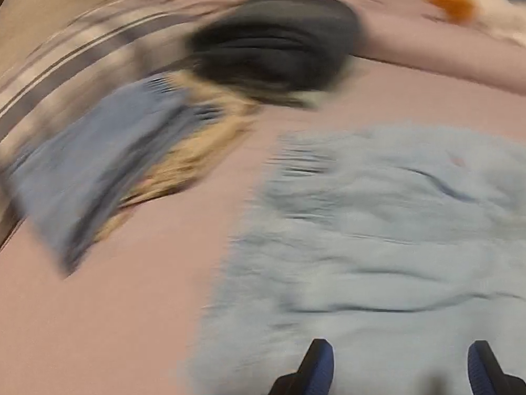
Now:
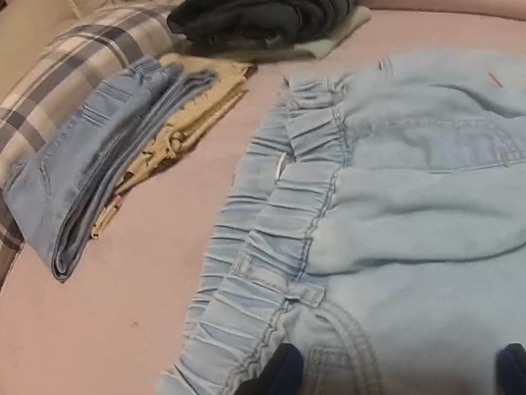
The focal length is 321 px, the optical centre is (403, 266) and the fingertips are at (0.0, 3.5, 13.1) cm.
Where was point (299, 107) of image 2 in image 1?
[296, 168]
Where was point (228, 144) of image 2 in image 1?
[231, 185]
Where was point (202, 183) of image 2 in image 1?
[207, 216]
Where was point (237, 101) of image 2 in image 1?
[240, 140]
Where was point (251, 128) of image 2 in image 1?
[253, 174]
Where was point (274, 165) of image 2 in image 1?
[272, 218]
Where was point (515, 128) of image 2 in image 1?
[463, 211]
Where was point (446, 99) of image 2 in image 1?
[413, 182]
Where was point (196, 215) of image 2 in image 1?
[203, 246]
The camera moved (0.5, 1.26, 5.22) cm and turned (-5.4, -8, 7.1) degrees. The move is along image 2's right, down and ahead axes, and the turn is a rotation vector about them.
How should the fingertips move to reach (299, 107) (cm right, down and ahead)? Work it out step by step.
In image 1: (296, 168)
Lens distortion: too large to triangulate
Estimated depth ≈ 17.0 cm
Right of the camera ≈ -6.3 cm
Down from the camera ≈ -9.6 cm
From the fingertips = (right, down, depth) - fingertips = (-6.3, -9.6, 17.0) - (0.0, 3.5, 13.1) = (-6.3, -13.1, 3.9) cm
Is that point where the fingertips would close? no
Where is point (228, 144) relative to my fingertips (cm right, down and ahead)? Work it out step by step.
In image 1: (231, 185)
Lens distortion: noticeable, but triangulation still works here
Without the rotation = (231, 185) rotated by (5.4, 8, -7.1) degrees = (272, 177)
Disparity in x = 272 - 228 = 44 px
Pixels from centre = 272 - 403 = -131 px
Depth = (focal length * move right - pixels from centre * move ahead) / disparity = (321 * 0.5 - (-131) * 5.22) / 44 = (160.5 - (-683.82)) / 44 = 844.32 / 44 = 19.2 cm
Right of the camera ≈ -12.5 cm
Down from the camera ≈ -8.7 cm
From the fingertips = (right, down, depth) - fingertips = (-12.5, -8.7, 19.2) - (0.0, 3.5, 13.1) = (-12.5, -12.2, 6.1) cm
Is that point where the fingertips would close? no
